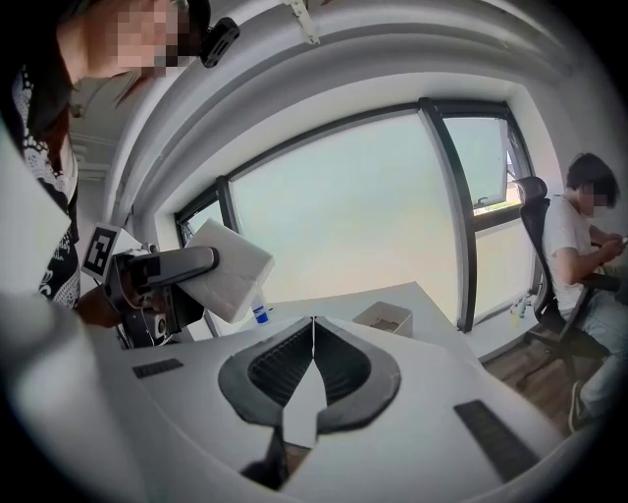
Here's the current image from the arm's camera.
Q1. what is distance of the point at x=294, y=137 to the camera
I need it in centimetres. A rough figure will do. Tell me briefly.
A1. The depth is 90cm.

Q2. Quick one: how much further out is the point at x=192, y=337 than the point at x=183, y=305? I need it in centimetres. A rough figure will do. Tell me briefly.
A2. Depth difference is 105cm.

Q3. Determine whether the point at x=405, y=140 is located at a distance greater than 30cm from the camera.
A3. yes

Q4. Which object lies further away from the lens, the point at x=312, y=288 or the point at x=269, y=261? Tell me briefly.
A4. The point at x=312, y=288 lies farther out.

